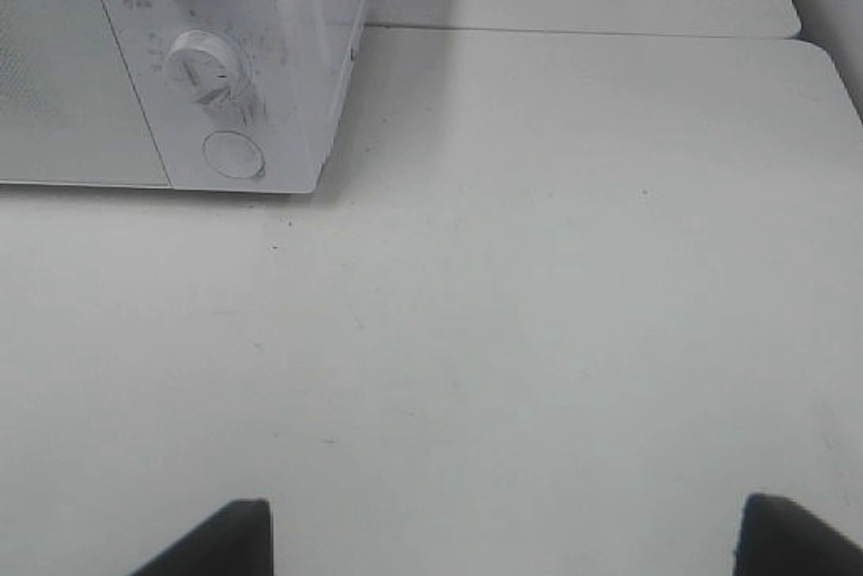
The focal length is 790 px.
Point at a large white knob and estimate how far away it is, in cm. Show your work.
Position in the image: (206, 64)
Edge pixels: (187, 94), (229, 39)
Apparent span = √((229 - 187)² + (94 - 39)²) = 69 px
Physical span ≈ 3.8 cm
Distance from the camera = focal length × physical span / apparent span = 790 × 3.8 / 69 = 43.5 cm
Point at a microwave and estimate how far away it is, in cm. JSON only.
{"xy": [128, 94], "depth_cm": 46.0}
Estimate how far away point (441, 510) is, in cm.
38.8
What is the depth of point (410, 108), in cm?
61.0
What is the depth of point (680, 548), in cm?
37.8
